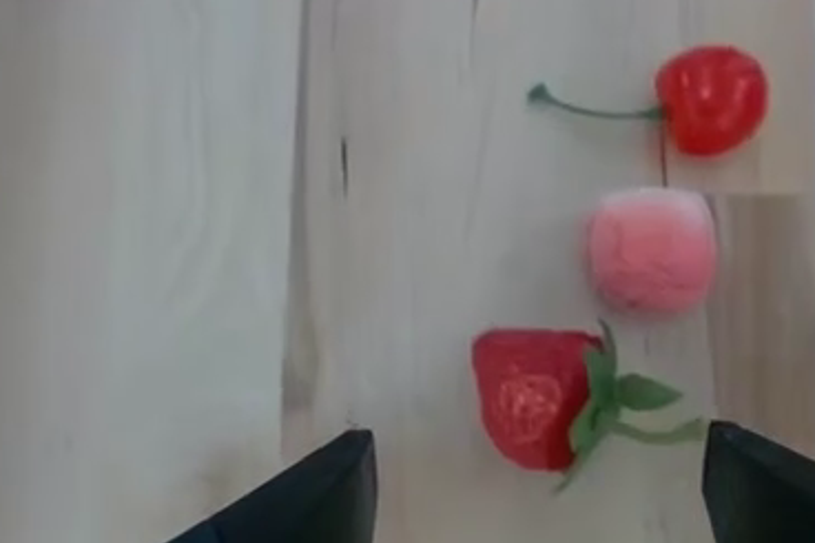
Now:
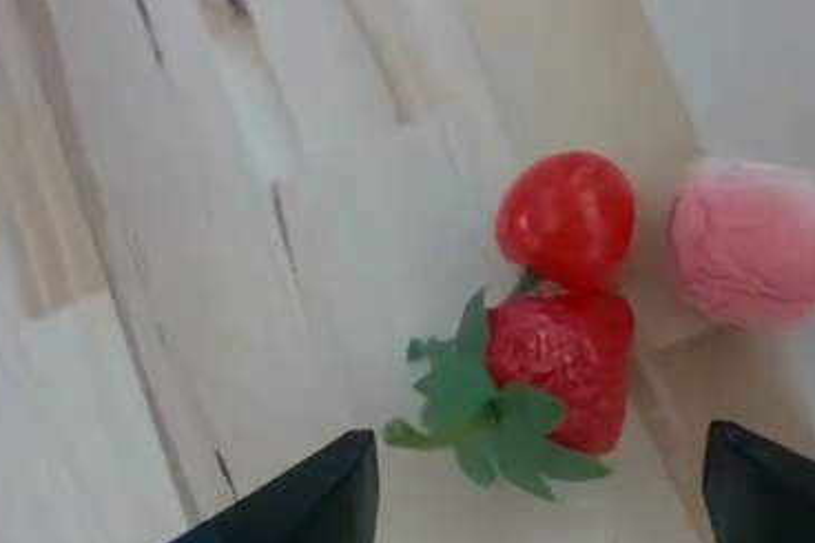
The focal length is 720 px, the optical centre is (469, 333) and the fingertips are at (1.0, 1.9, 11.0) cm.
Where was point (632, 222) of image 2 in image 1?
[761, 114]
